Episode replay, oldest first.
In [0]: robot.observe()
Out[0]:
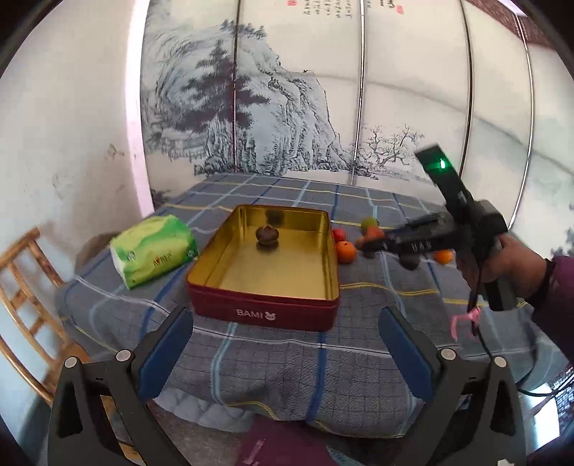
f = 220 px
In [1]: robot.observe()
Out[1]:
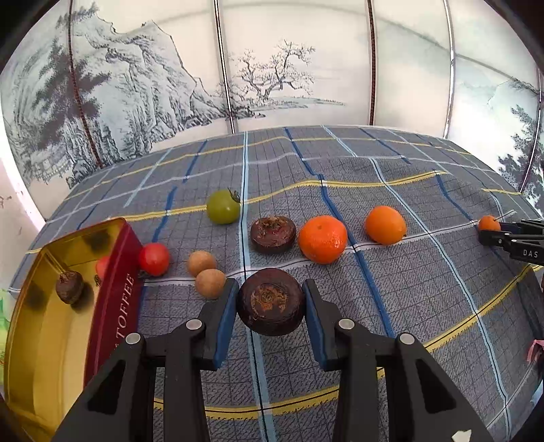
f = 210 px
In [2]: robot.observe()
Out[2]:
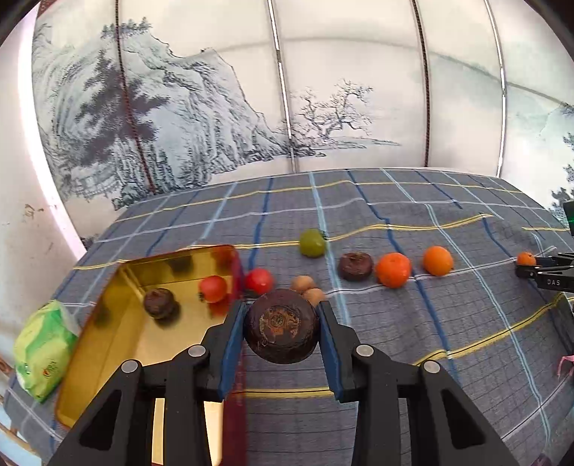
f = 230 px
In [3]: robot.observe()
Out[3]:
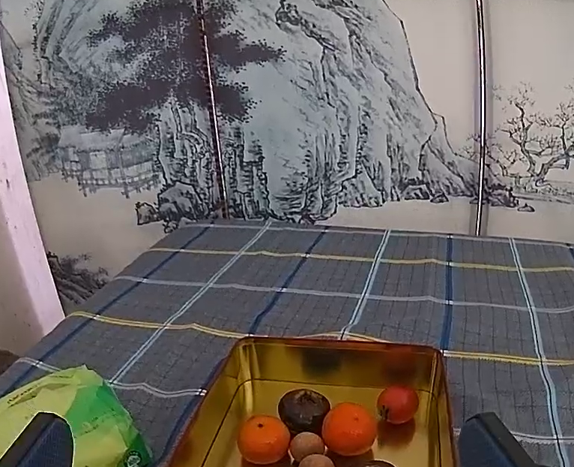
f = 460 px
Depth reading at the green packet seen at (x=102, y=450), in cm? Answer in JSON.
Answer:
{"answer_cm": 27.9}
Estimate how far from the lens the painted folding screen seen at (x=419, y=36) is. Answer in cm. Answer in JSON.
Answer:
{"answer_cm": 73.8}
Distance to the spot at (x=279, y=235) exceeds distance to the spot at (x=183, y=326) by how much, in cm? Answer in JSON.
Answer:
{"answer_cm": 26.5}
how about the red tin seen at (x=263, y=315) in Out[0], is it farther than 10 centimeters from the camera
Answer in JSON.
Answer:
{"answer": true}
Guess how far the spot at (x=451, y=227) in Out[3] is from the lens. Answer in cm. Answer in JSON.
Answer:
{"answer_cm": 85.2}
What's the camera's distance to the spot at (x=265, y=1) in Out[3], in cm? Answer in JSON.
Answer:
{"answer_cm": 75.4}
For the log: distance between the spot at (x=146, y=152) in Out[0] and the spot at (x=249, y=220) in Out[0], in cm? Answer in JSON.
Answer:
{"answer_cm": 85.4}
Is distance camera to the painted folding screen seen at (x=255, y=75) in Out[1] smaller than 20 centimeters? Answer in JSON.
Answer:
{"answer": false}
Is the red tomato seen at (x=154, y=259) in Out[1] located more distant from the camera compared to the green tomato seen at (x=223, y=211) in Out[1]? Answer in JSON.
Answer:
{"answer": false}
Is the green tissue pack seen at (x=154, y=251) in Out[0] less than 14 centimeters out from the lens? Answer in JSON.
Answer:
{"answer": false}
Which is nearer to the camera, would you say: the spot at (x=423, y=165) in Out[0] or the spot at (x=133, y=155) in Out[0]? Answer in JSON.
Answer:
{"answer": "spot at (x=423, y=165) in Out[0]"}
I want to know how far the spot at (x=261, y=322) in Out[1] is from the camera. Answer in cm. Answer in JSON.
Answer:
{"answer_cm": 9.5}
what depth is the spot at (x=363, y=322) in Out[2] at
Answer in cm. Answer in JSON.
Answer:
{"answer_cm": 21.0}
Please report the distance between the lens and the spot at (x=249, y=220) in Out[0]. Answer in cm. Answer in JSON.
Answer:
{"answer_cm": 43.7}
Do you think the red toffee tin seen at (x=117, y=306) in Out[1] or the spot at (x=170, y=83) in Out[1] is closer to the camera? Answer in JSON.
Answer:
{"answer": "red toffee tin seen at (x=117, y=306) in Out[1]"}
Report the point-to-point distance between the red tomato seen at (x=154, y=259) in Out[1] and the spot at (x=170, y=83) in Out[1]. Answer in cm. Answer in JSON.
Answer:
{"answer_cm": 58.8}
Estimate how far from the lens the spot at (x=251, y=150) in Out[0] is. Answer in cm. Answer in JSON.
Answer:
{"answer_cm": 84.8}
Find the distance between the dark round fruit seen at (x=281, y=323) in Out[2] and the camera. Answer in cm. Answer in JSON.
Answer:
{"answer_cm": 9.5}
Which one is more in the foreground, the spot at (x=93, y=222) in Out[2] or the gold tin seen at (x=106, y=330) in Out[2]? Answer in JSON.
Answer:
{"answer": "gold tin seen at (x=106, y=330) in Out[2]"}
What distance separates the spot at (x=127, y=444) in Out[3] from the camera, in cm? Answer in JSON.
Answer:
{"answer_cm": 28.9}
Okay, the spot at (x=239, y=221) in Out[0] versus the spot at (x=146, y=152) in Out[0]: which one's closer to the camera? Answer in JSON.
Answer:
{"answer": "spot at (x=239, y=221) in Out[0]"}
